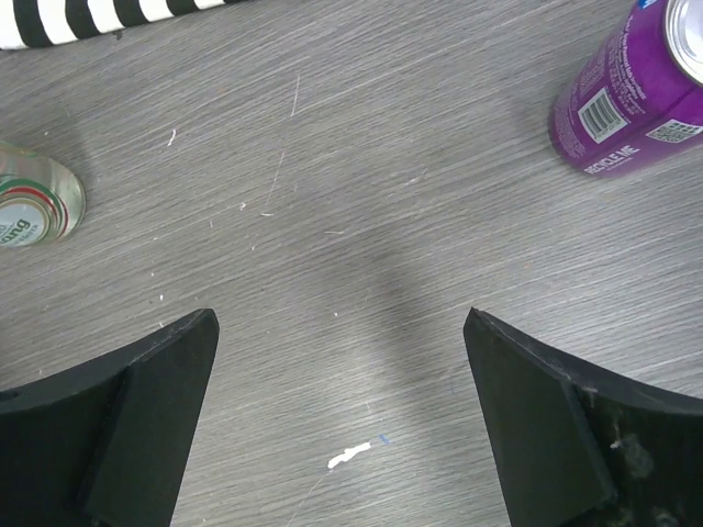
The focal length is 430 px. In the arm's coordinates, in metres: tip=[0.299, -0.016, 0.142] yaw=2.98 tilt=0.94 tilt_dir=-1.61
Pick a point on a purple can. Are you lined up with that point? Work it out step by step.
Purple can: pixel (628, 114)
Spot straight below the gripper: (376, 307)
Gap right in the image: about 0.115 m
Gap up in the image: about 0.084 m
Image right, in the arm's axes = (cos(yaw), sin(yaw)) = (cos(2.98), sin(2.98)) = (-0.987, 0.161)
Image up, in the arm's axes = (-sin(yaw), cos(yaw)) = (-0.161, -0.987)
Move = gap right * image right + gap up * image up = 0.115 * (-0.987, 0.161) + 0.084 * (-0.161, -0.987) = (-0.127, -0.064) m
Goal = tip + move = (0.299, -0.016) + (-0.127, -0.064) = (0.172, -0.080) m
Length of the move = sqrt((-0.127)^2 + (-0.064)^2) = 0.142 m
Lined up (within 0.02 m)? 0.142 >= 0.02, so no
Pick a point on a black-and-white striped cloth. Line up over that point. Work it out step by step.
Black-and-white striped cloth: pixel (30, 22)
Spot straight below the gripper: (376, 307)
Gap right in the image: about -0.242 m
Gap up in the image: about 0.201 m
Image right, in the arm's axes = (cos(yaw), sin(yaw)) = (cos(2.98), sin(2.98)) = (-0.987, 0.161)
Image up, in the arm's axes = (-sin(yaw), cos(yaw)) = (-0.161, -0.987)
Move = gap right * image right + gap up * image up = -0.242 * (-0.987, 0.161) + 0.201 * (-0.161, -0.987) = (0.206, -0.237) m
Goal = tip + move = (0.299, -0.016) + (0.206, -0.237) = (0.505, -0.253) m
Length of the move = sqrt(0.206^2 + (-0.237)^2) = 0.314 m
Lined up before the move (within 0.02 m)? 0.314 >= 0.02, so no
